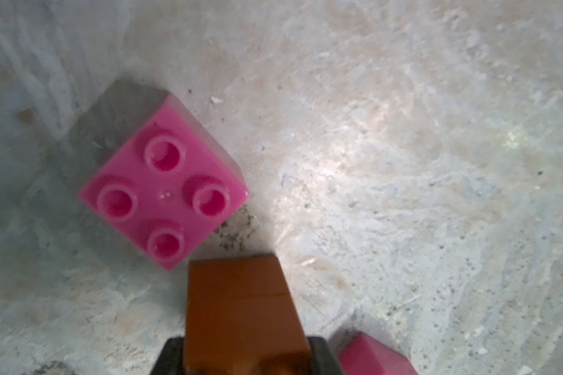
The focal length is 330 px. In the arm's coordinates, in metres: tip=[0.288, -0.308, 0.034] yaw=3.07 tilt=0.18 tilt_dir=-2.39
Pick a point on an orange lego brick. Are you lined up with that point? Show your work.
Orange lego brick: pixel (245, 325)
Where the gripper would land: (243, 351)
Offset right in the image ~ 0.000 m
Offset up in the image ~ 0.013 m
Image right, in the arm's axes = (cos(yaw), sin(yaw)) = (cos(3.07), sin(3.07)) = (-0.997, 0.072)
Image up, in the arm's axes = (-sin(yaw), cos(yaw)) = (-0.072, -0.997)
Move = offset right * image right + offset up * image up = 0.000 * (-0.997, 0.072) + 0.013 * (-0.072, -0.997) = (-0.001, -0.013) m
New position = tip + move = (0.288, -0.308) + (-0.001, -0.013) = (0.287, -0.321) m
Distance to move = sqrt((-0.001)**2 + (-0.013)**2) = 0.013 m
Lined up (within 0.02 m)? 0.013 < 0.02, so yes
